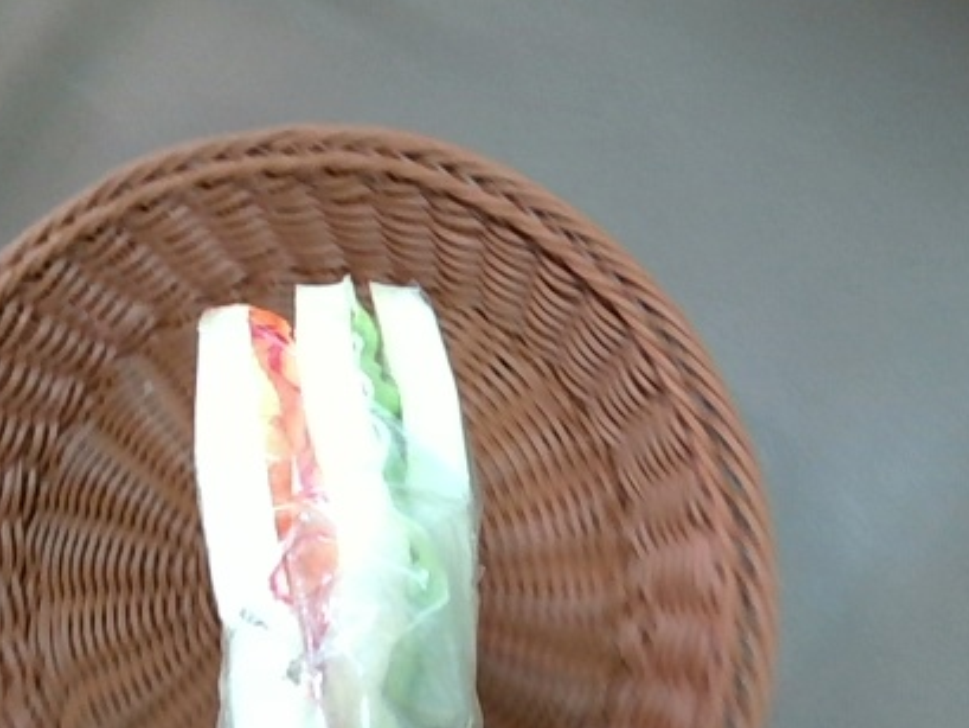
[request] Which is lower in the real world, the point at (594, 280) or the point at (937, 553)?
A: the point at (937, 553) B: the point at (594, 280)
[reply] A: the point at (937, 553)
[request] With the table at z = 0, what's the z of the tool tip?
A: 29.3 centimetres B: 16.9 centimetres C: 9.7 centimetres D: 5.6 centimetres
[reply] B: 16.9 centimetres
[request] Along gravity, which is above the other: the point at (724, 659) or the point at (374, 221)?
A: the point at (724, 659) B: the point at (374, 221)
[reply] A: the point at (724, 659)
